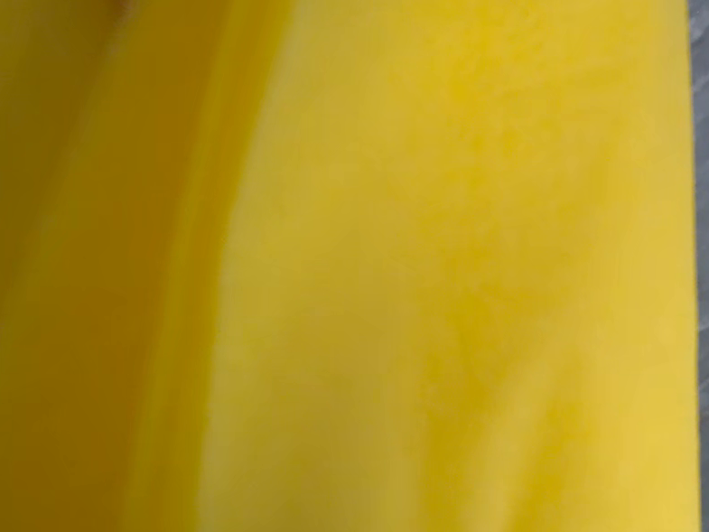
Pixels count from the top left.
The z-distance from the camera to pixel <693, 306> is 87 mm.
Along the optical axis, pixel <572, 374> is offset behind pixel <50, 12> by 21 mm.
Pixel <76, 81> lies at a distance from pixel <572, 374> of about 61 mm.
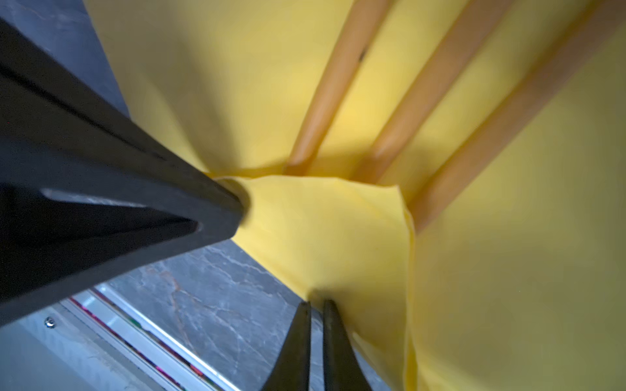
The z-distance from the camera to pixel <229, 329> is 122 mm.
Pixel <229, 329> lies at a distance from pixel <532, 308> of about 134 mm.
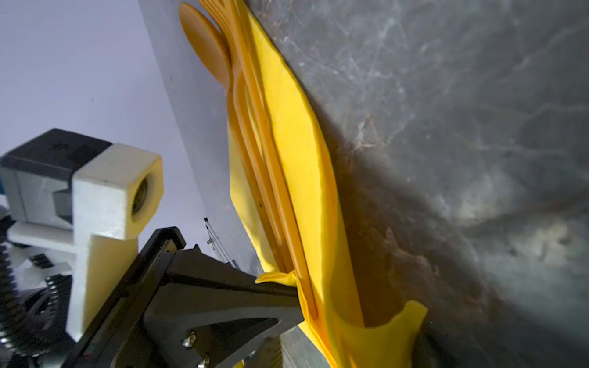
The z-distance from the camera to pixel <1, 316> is 148 mm.
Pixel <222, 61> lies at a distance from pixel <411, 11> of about 131 mm.
